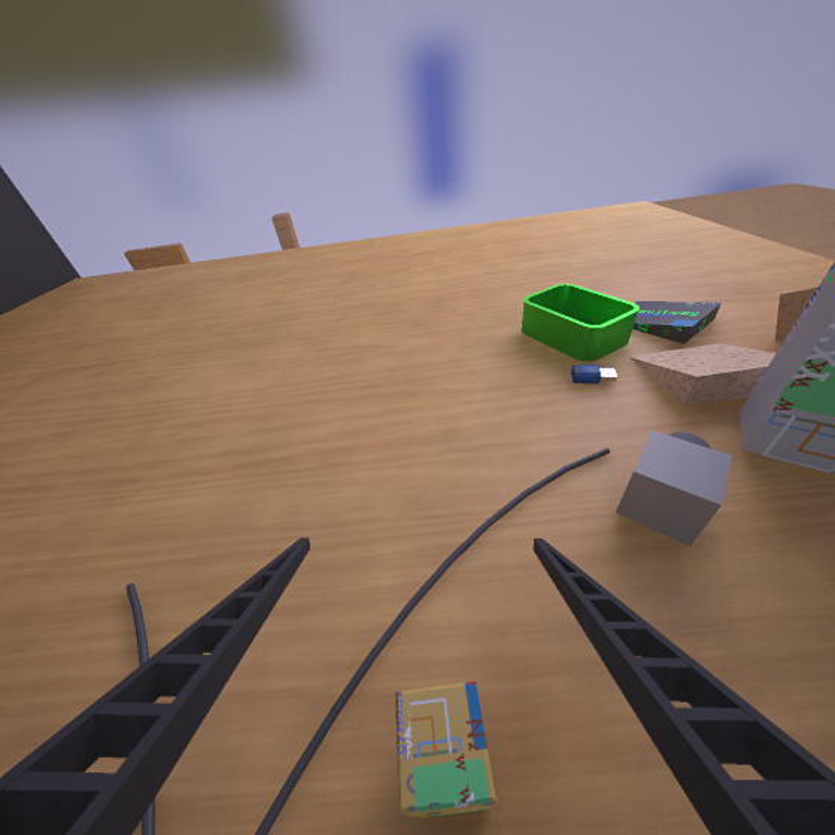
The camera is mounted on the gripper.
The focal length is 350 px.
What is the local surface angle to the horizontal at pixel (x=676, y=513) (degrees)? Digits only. 90
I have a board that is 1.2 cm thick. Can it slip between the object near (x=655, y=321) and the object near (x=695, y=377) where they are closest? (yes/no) no
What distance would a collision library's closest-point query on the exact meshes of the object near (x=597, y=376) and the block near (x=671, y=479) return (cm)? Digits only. 8.6
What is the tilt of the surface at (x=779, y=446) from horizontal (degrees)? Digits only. 90
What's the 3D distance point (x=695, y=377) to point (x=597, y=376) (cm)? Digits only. 5.9
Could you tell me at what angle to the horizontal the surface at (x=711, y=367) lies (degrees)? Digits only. 18
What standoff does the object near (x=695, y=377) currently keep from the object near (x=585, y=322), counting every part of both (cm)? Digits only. 1.3
